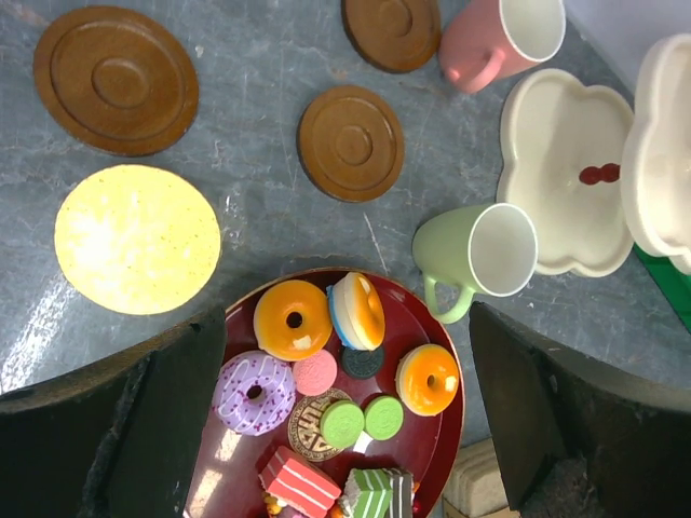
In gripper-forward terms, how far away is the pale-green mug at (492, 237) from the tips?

roughly 203 millimeters

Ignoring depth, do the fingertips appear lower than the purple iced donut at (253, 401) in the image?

no

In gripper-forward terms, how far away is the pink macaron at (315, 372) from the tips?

roughly 92 millimeters

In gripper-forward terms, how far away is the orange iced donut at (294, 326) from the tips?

roughly 111 millimeters

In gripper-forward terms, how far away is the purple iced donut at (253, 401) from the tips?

roughly 57 millimeters

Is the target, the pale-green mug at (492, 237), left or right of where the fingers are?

right

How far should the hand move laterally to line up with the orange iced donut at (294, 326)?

left 47 millimeters

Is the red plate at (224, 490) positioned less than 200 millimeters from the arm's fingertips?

no

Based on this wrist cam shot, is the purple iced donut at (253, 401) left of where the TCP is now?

yes

